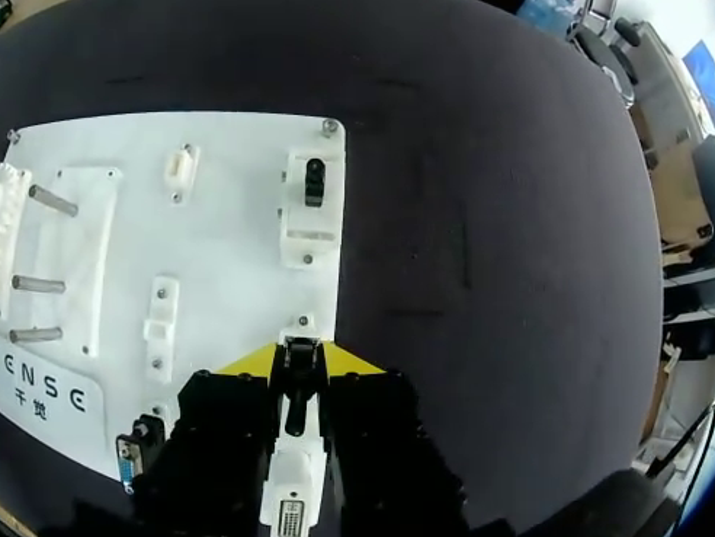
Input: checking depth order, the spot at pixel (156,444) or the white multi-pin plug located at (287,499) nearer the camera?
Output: The white multi-pin plug located at (287,499)
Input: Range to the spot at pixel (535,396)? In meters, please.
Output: 0.19 meters
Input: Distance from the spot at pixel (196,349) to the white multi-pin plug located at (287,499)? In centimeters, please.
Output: 9 centimeters
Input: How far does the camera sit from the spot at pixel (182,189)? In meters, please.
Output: 0.15 meters
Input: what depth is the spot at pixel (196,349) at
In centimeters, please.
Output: 15 centimeters
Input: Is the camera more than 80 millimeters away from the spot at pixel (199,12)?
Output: Yes
